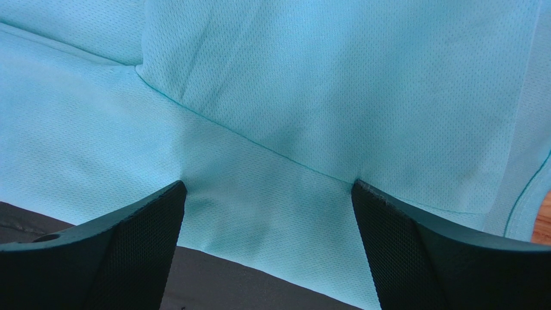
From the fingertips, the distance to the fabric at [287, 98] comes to 0.047 meters.
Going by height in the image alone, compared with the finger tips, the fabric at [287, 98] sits higher.
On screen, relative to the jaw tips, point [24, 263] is lower.
